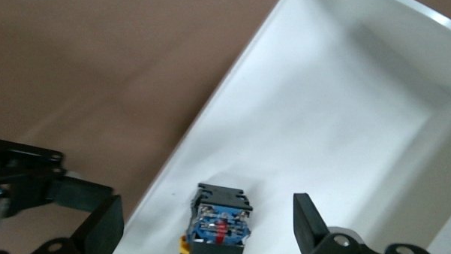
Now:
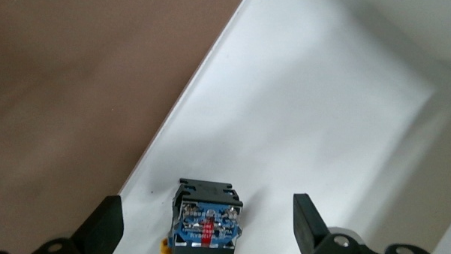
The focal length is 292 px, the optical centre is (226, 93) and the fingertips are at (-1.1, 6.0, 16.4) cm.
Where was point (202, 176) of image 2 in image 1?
[218, 182]
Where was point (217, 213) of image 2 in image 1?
[230, 215]
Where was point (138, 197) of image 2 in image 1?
[161, 198]
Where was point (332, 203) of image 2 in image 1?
[339, 204]
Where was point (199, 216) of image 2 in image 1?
[214, 217]
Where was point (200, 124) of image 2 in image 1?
[218, 136]
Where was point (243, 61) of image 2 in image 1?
[258, 82]
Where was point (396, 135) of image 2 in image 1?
[397, 150]
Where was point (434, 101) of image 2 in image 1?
[433, 121]
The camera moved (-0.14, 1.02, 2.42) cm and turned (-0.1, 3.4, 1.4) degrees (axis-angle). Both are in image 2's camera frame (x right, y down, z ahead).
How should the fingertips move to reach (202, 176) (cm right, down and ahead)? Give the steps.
In image 1: (218, 182)
Lens distortion: small
With the camera's turn undone = (218, 182) rotated by (0.1, -3.4, -1.4) degrees = (203, 182)
Parallax in y = 182 - 176 = 6 px, too small to triangulate
Depth ≈ 17.7 cm
Right of the camera = (x - centre x) * depth / focal length = (202 - 226) * 17.7 / 292 = -1.5 cm
Down from the camera = (y - centre y) * depth / focal length = (176 - 93) * 17.7 / 292 = 5.0 cm
From the fingertips = (right, down, depth) - fingertips = (-1.5, 5.0, 17.7) - (-1.1, 6.0, 16.4) = (-0.4, -1.0, 1.3) cm
Between the fingers? maybe
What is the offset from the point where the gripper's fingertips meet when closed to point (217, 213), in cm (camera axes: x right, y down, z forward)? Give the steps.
In image 1: (230, 215)
Lens distortion: small
With the camera's turn undone = (230, 215) rotated by (0.1, -3.4, -1.4) degrees = (216, 215)
Parallax in y = 215 - 213 = 2 px, too small to triangulate
Depth ≈ 15.7 cm
Right of the camera = (x - centre x) * depth / focal length = (217 - 226) * 15.7 / 292 = -0.5 cm
Down from the camera = (y - centre y) * depth / focal length = (213 - 93) * 15.7 / 292 = 6.5 cm
From the fingertips = (right, down, depth) - fingertips = (-0.5, 6.5, 15.7) - (-1.1, 6.0, 16.4) = (0.6, 0.5, -0.7) cm
Between the fingers? yes
